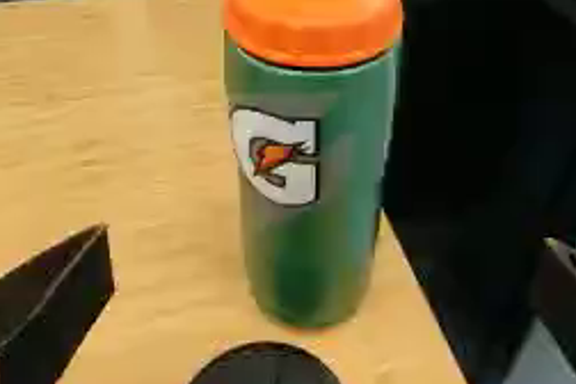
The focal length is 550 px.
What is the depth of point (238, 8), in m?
0.188
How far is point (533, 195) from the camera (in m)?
0.459
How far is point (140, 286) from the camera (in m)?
0.320
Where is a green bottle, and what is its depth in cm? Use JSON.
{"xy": [314, 10], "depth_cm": 18.0}
